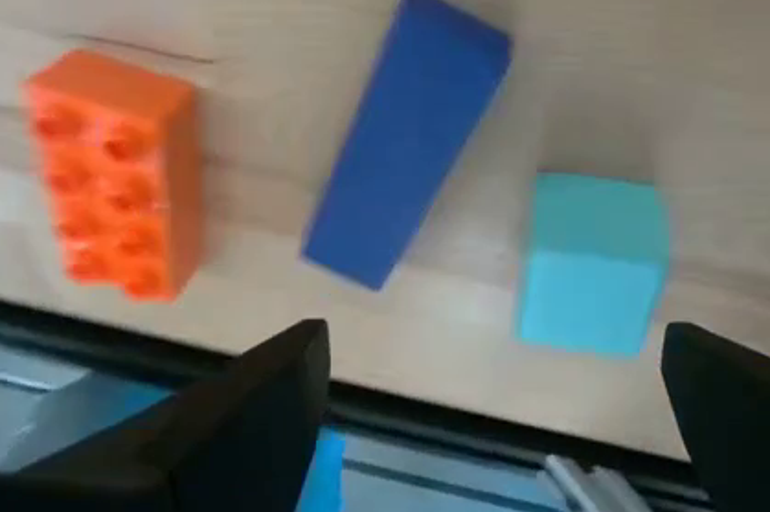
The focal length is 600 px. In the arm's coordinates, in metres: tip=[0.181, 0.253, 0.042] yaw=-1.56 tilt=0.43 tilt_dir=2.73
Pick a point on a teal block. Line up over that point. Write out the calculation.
Teal block: at (598, 254)
Spot straight below the gripper: (520, 227)
Error right in the image ≈ 0.017 m
Error up in the image ≈ 0.003 m
Image right, in the arm's axes = (cos(yaw), sin(yaw)) = (cos(-1.56), sin(-1.56)) = (0.011, -1.000)
Image up, in the arm's axes = (-sin(yaw), cos(yaw)) = (1.000, 0.011)
Move = error right · image right + error up · image up = 0.017 · (0.011, -1.000) + 0.003 · (1.000, 0.011) = (0.003, -0.017) m
Goal = tip + move = (0.181, 0.253) + (0.003, -0.017) = (0.184, 0.236) m
Distance to move = √(0.003² + (-0.017)²) = 0.017 m
Already lined up (within 0.02 m)? 0.017 < 0.02, so yes
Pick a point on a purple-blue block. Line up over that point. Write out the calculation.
Purple-blue block: at (441, 65)
Spot straight below the gripper: (520, 227)
Error right in the image ≈ -0.019 m
Error up in the image ≈ 0.033 m
Image right, in the arm's axes = (cos(yaw), sin(yaw)) = (cos(-1.56), sin(-1.56)) = (0.011, -1.000)
Image up, in the arm's axes = (-sin(yaw), cos(yaw)) = (1.000, 0.011)
Move = error right · image right + error up · image up = -0.019 · (0.011, -1.000) + 0.033 · (1.000, 0.011) = (0.033, 0.019) m
Goal = tip + move = (0.181, 0.253) + (0.033, 0.019) = (0.214, 0.272) m
Distance to move = √(0.033² + 0.019²) = 0.038 m
Already lined up (within 0.02 m)? 0.038 ≥ 0.02, so no
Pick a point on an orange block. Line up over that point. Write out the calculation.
Orange block: at (111, 111)
Spot straight below the gripper: (520, 227)
Error right in the image ≈ -0.091 m
Error up in the image ≈ 0.020 m
Image right, in the arm's axes = (cos(yaw), sin(yaw)) = (cos(-1.56), sin(-1.56)) = (0.011, -1.000)
Image up, in the arm's axes = (-sin(yaw), cos(yaw)) = (1.000, 0.011)
Move = error right · image right + error up · image up = -0.091 · (0.011, -1.000) + 0.020 · (1.000, 0.011) = (0.019, 0.091) m
Goal = tip + move = (0.181, 0.253) + (0.019, 0.091) = (0.200, 0.344) m
Distance to move = √(0.019² + 0.091²) = 0.093 m
Already lined up (within 0.02 m)? 0.093 ≥ 0.02, so no
